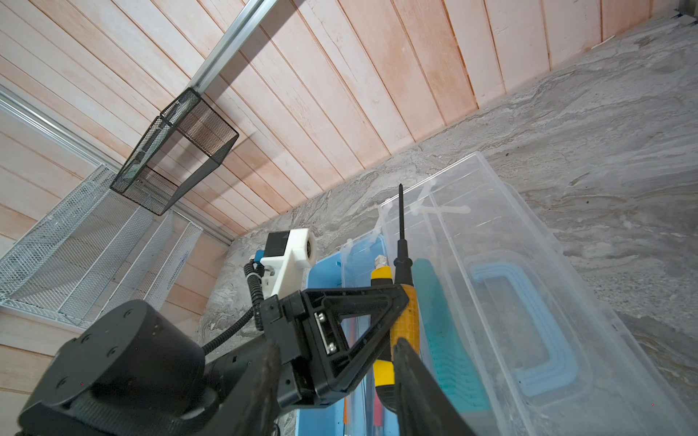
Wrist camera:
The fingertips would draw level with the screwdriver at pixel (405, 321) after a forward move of 67 millimetres.
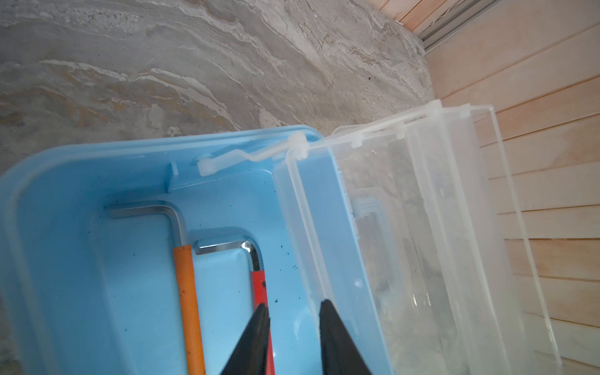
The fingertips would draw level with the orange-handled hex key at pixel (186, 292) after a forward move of 38 millimetres.
